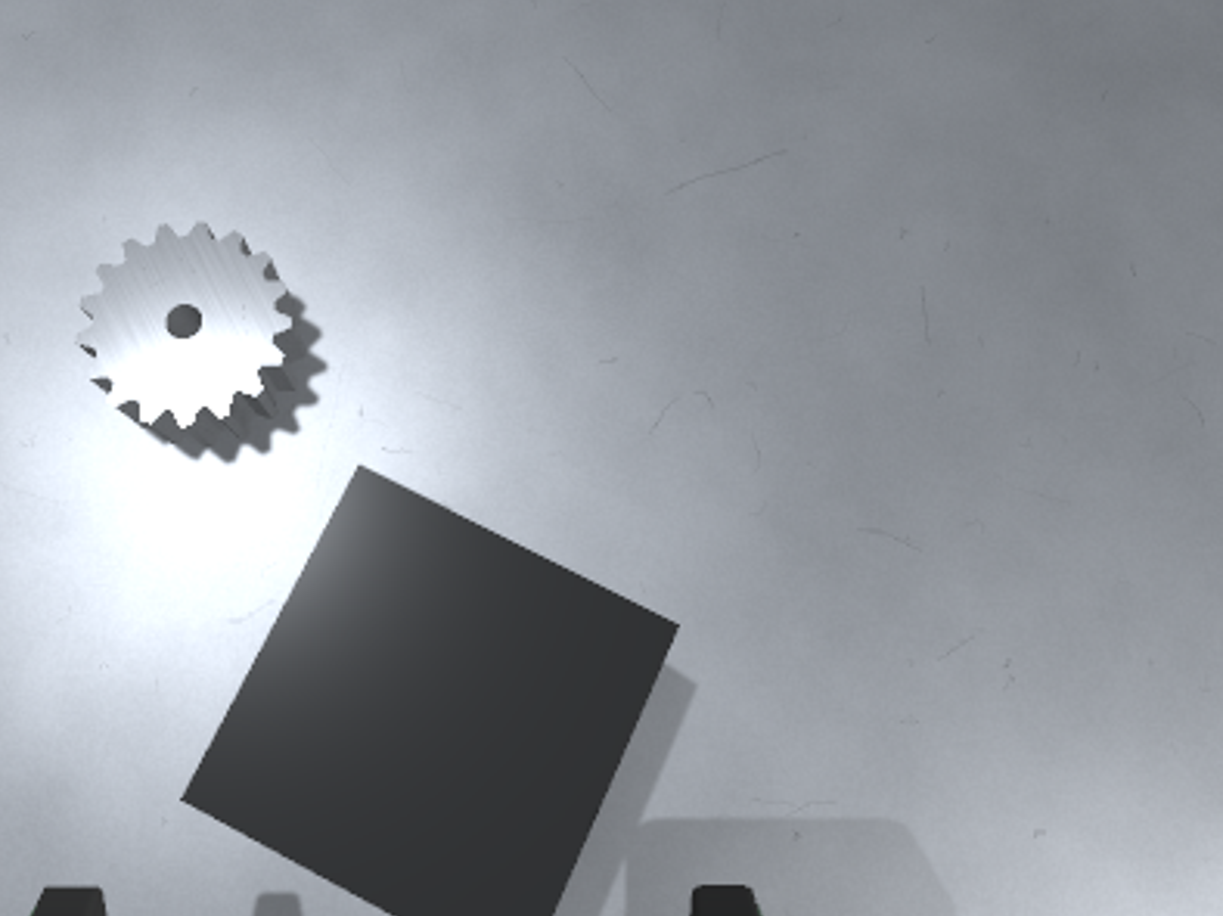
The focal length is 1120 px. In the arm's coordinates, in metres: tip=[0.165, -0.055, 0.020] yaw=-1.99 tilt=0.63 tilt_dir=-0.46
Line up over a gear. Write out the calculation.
Gear: at (175, 308)
Spot straight below the gripper: (403, 884)
Offset right in the picture ≈ -0.042 m
Offset up in the picture ≈ 0.086 m
Picture right, in the arm's axes = (cos(yaw), sin(yaw)) = (cos(-1.99), sin(-1.99)) = (-0.407, -0.913)
Picture up, in the arm's axes = (-sin(yaw), cos(yaw)) = (0.913, -0.407)
Move = offset right × picture right + offset up × picture up = -0.042 × (-0.407, -0.913) + 0.086 × (0.913, -0.407) = (0.096, 0.003) m
New position = tip + move = (0.165, -0.055) + (0.096, 0.003) = (0.261, -0.052) m
Length of the move = √(0.096² + 0.003²) = 0.096 m
Lined up before moving (within 0.02 m)? 0.096 ≥ 0.02, so no
